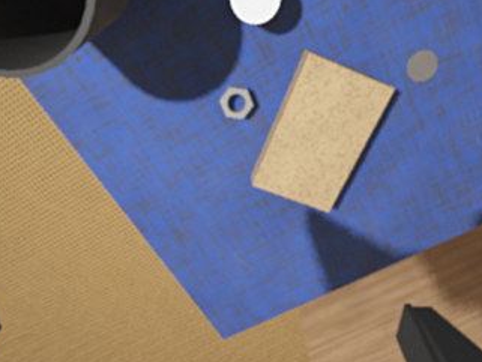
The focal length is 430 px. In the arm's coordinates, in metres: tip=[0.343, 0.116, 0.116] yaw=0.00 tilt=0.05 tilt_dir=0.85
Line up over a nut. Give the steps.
Nut: pixel (228, 108)
Where the gripper would land: (222, 104)
Error right in the picture ~ 0.005 m
Error up in the picture ~ 0.000 m
Picture right, in the arm's axes = (cos(yaw), sin(yaw)) = (cos(0.00), sin(0.00)) = (1.000, 0.000)
Picture up, in the arm's axes = (-sin(yaw), cos(yaw)) = (0.000, 1.000)
Move = error right * picture right + error up * picture up = 0.005 * (1.000, 0.000) + 0.000 * (0.000, 1.000) = (0.005, 0.000) m
Goal = tip + move = (0.343, 0.116) + (0.005, 0.000) = (0.348, 0.116) m
Length of the move = sqrt(0.005**2 + 0.000**2) = 0.005 m
Lined up before moving (within 0.02 m)? 0.005 < 0.02, so yes
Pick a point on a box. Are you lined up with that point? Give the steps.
Box: pixel (320, 131)
Where the gripper would land: (222, 104)
Error right in the picture ~ 0.065 m
Error up in the picture ~ -0.011 m
Picture right, in the arm's axes = (cos(yaw), sin(yaw)) = (cos(0.00), sin(0.00)) = (1.000, 0.000)
Picture up, in the arm's axes = (-sin(yaw), cos(yaw)) = (0.000, 1.000)
Move = error right * picture right + error up * picture up = 0.065 * (1.000, 0.000) + (-0.011) * (0.000, 1.000) = (0.065, -0.011) m
Goal = tip + move = (0.343, 0.116) + (0.065, -0.011) = (0.408, 0.105) m
Length of the move = sqrt(0.065**2 + (-0.011)**2) = 0.066 m
Lined up (within 0.02 m)? 0.066 >= 0.02, so no
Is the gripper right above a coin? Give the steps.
Coin: pixel (422, 65)
Where the gripper would land: (222, 104)
Error right in the picture ~ 0.131 m
Error up in the picture ~ 0.029 m
Picture right, in the arm's axes = (cos(yaw), sin(yaw)) = (cos(0.00), sin(0.00)) = (1.000, 0.000)
Picture up, in the arm's axes = (-sin(yaw), cos(yaw)) = (0.000, 1.000)
Move = error right * picture right + error up * picture up = 0.131 * (1.000, 0.000) + 0.029 * (0.000, 1.000) = (0.131, 0.029) m
Goal = tip + move = (0.343, 0.116) + (0.131, 0.029) = (0.474, 0.145) m
Length of the move = sqrt(0.131**2 + 0.029**2) = 0.134 m
Lined up (within 0.02 m)? 0.134 >= 0.02, so no
